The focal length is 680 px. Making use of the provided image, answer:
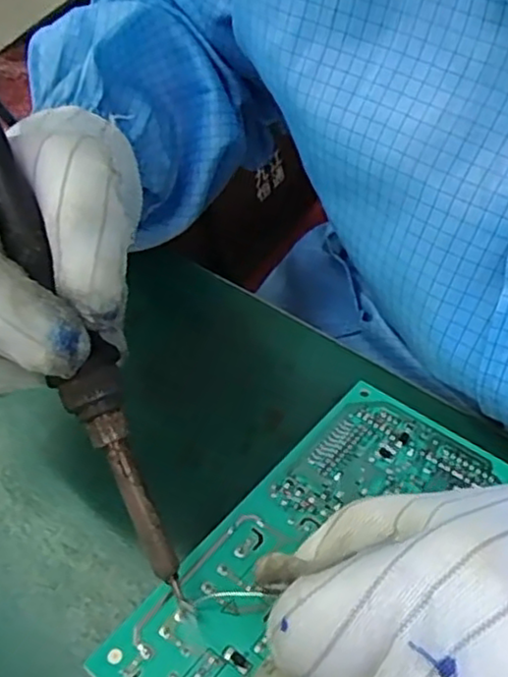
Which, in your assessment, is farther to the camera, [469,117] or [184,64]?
[184,64]

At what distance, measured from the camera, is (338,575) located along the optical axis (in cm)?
15.6

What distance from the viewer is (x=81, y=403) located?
0.657 feet

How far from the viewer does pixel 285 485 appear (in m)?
0.240

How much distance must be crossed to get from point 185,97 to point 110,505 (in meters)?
0.193

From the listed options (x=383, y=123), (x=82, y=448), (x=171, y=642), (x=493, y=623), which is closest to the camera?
(x=493, y=623)

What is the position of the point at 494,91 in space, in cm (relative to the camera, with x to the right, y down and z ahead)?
(7.3, -7.5, 20.9)

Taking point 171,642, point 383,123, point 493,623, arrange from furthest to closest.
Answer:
point 383,123, point 171,642, point 493,623

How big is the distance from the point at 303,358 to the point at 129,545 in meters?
0.106

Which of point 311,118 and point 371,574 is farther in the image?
point 311,118

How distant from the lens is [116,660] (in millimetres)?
200

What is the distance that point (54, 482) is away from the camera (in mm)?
281

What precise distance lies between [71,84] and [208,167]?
0.073 m

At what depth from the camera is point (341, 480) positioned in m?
0.242

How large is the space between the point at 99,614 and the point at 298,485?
0.087m

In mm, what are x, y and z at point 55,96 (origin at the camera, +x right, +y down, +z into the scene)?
(-85, -103, 288)

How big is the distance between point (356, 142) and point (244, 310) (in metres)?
0.111

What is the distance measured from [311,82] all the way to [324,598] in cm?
16.9

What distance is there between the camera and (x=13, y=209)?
0.208 metres

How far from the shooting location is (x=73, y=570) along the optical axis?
25.8 cm

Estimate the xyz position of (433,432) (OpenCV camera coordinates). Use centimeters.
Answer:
(6.6, 3.5, 25.5)

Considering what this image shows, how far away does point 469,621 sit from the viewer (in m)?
0.140

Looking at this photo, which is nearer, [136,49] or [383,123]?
[383,123]
